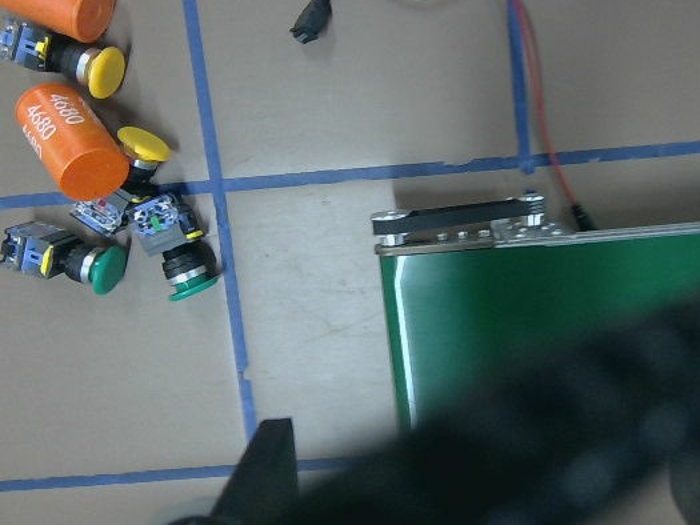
### If I want the jaws centered on the yellow button at 150,148 vertically in the wrist view, how far up or down do I go?
2.6 inches up

### teleop check: sideways distance from claw to the orange cylinder at 87,164?
9.6 inches to the left

### Could you tell me how far to the left or right the yellow button at 150,148 is from the fingers?
8.6 inches to the left

### Up or down, and how much, to bring the fingers in line with the orange cylinder at 87,164 in the wrist camera picture?
2.3 inches up

### Along the gripper's forward direction, how far do the fingertips have left to the orange cylinder at 87,164?
About 10.2 inches

### Give me the range from the camera to the yellow button at 150,148.
About 17.7 inches

